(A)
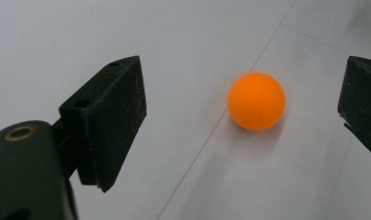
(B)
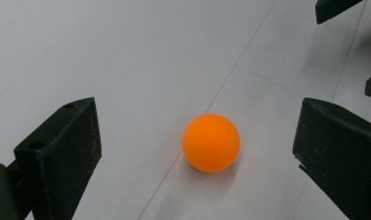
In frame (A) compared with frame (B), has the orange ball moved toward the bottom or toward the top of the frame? Toward the top
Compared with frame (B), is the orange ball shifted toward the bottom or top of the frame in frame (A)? Top
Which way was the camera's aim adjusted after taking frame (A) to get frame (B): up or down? Up
